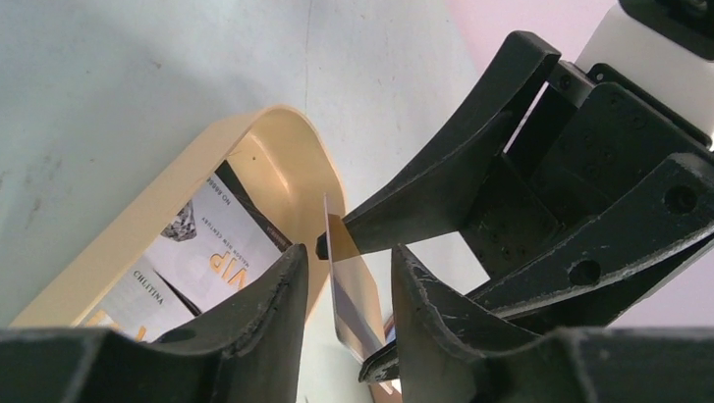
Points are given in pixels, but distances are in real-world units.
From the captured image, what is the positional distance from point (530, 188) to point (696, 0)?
8.0 centimetres

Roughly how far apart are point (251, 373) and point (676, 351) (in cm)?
5.7

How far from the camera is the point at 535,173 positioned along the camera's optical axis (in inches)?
6.89

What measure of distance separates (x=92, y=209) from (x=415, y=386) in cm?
15.2

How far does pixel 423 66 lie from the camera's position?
21.22 inches

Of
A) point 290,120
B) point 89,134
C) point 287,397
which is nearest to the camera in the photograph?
point 287,397

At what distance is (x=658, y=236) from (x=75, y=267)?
19.5 cm

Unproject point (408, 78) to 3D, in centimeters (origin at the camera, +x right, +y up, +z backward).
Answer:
(5.9, 14.2, -48.7)

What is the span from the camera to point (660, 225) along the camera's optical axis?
4.70 inches

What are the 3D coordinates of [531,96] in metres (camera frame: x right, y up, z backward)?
(0.069, 0.041, -0.166)

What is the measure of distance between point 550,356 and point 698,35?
14.2 centimetres

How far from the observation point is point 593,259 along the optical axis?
0.129m

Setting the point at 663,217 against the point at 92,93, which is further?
the point at 92,93

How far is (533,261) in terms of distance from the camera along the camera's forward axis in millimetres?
138

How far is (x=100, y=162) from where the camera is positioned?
0.583 ft

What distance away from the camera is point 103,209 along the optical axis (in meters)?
0.177

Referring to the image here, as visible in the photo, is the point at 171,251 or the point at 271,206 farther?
the point at 271,206

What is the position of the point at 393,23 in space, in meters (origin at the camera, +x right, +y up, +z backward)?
(0.039, 0.194, -0.459)

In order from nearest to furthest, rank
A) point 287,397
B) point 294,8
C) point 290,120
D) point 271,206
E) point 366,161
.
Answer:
point 287,397 < point 290,120 < point 271,206 < point 294,8 < point 366,161

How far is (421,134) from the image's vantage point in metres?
0.515

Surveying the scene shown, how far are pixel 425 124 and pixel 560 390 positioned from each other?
1.683 ft

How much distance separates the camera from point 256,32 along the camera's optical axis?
267mm
